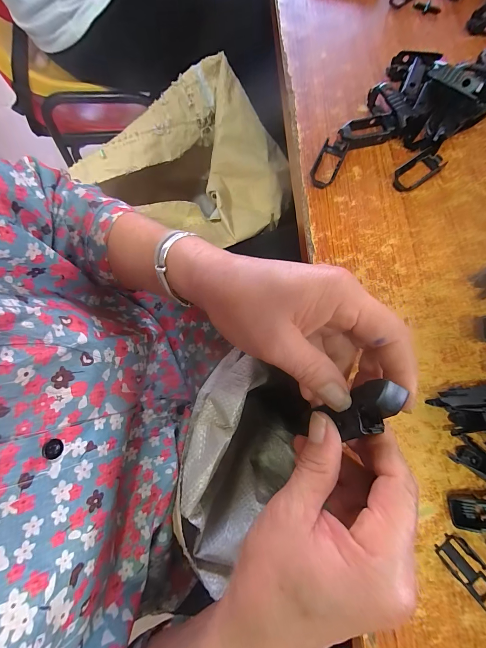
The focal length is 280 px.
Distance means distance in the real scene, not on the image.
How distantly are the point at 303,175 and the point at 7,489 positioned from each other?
0.314 meters

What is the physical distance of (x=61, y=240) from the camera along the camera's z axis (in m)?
0.241

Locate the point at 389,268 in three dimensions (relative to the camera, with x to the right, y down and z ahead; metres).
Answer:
(0.125, -0.047, 0.239)

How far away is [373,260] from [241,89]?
372 millimetres

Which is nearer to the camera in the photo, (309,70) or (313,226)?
(313,226)

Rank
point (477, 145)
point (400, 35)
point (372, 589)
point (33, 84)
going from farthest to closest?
point (33, 84), point (400, 35), point (477, 145), point (372, 589)

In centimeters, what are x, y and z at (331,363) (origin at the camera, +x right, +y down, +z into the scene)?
(5.3, 2.4, 17.0)

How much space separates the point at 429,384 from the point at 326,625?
167 mm

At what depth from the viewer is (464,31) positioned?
0.299m

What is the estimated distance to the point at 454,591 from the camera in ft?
0.610

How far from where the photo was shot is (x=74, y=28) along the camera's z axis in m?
0.441

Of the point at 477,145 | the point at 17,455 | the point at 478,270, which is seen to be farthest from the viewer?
the point at 477,145

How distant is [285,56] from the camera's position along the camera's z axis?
296 millimetres

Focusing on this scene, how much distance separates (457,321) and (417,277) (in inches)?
1.82

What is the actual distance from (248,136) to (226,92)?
0.210 feet

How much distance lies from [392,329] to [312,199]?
156mm

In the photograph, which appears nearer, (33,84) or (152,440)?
(152,440)

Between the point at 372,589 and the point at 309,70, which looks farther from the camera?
the point at 309,70

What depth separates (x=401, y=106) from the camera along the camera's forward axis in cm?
25.3

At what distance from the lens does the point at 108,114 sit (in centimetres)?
62.0

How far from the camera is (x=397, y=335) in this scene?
0.153 metres

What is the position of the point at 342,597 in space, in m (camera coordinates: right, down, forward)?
(0.043, 0.117, 0.120)

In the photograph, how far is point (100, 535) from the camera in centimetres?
18.7
